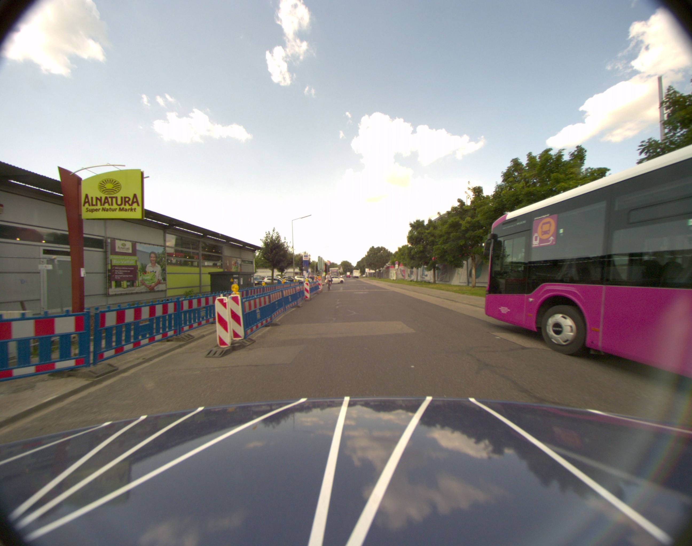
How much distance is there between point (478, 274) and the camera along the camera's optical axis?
24.7m

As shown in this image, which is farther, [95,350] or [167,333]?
[167,333]

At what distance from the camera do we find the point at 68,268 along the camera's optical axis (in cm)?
997

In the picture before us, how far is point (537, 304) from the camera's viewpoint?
5.31 metres

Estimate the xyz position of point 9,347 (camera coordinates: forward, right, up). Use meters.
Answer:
(3.48, -4.84, -1.03)

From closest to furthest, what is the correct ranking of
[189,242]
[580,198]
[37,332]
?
[37,332] → [580,198] → [189,242]

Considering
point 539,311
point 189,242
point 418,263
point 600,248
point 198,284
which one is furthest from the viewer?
point 418,263

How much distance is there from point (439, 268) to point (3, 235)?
107 feet

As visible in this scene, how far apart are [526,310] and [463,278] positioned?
79.3ft

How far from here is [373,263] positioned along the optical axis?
75.1 metres

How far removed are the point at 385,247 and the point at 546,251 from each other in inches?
2831

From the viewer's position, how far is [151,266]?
1410cm

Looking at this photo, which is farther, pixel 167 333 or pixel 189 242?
pixel 189 242

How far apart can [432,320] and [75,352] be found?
9.88m

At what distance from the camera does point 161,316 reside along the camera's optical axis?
5751 millimetres

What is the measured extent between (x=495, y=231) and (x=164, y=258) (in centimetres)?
1760

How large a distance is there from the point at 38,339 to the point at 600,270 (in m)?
9.52

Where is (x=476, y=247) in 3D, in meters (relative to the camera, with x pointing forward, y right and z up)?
(21.52, 11.43, 2.55)

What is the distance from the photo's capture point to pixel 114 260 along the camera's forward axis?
38.8 ft

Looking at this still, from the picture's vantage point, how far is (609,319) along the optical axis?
12.6 feet

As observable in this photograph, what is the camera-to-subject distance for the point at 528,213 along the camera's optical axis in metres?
5.71

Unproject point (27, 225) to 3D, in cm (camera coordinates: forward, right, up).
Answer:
(871, -1147, 180)

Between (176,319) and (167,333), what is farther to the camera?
(167,333)
